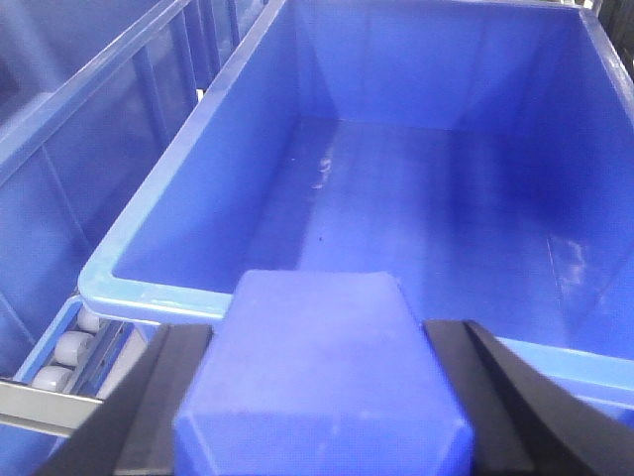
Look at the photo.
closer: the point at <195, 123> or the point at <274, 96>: point at <195, 123>
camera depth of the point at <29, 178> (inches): 15.3
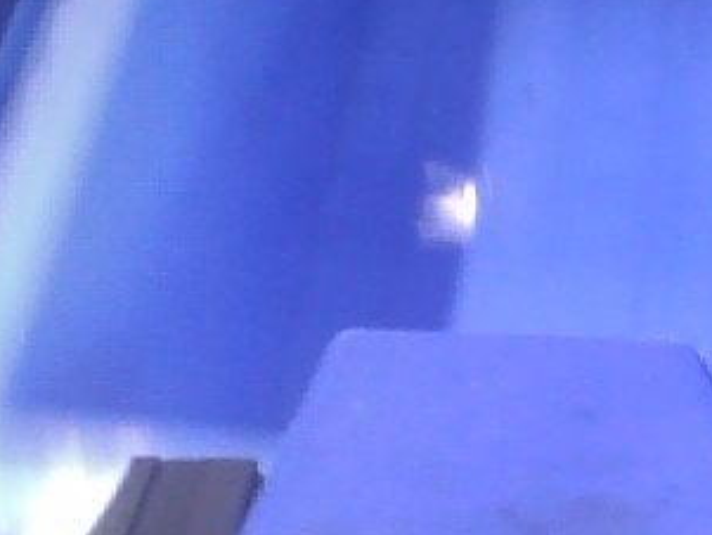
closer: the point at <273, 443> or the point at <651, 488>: point at <651, 488>
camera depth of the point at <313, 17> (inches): 16.6
